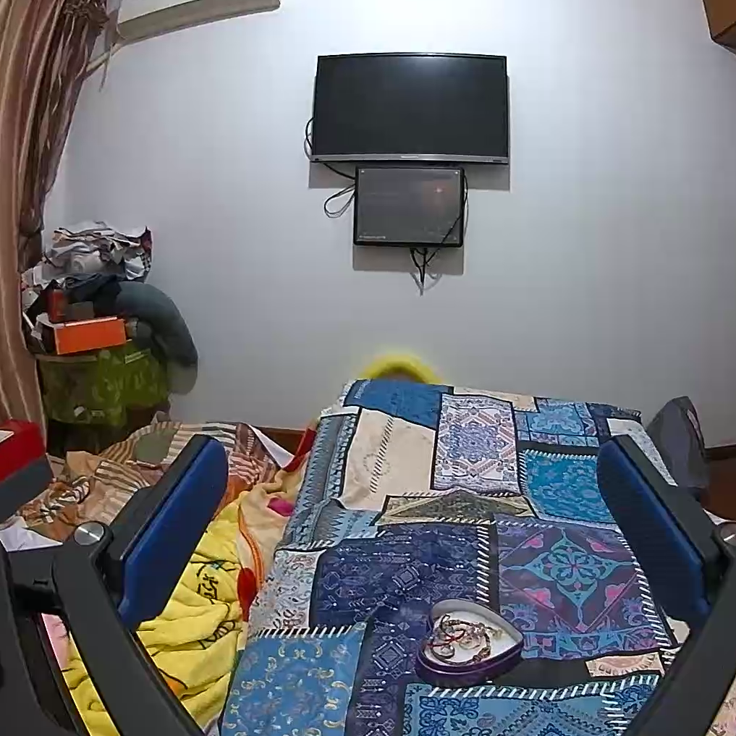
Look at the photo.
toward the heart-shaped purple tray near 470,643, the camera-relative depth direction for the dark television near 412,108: closer
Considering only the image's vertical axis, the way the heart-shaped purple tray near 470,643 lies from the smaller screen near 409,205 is down.
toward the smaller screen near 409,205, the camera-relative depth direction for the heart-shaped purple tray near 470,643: farther
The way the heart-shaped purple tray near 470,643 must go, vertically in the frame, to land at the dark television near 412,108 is up.
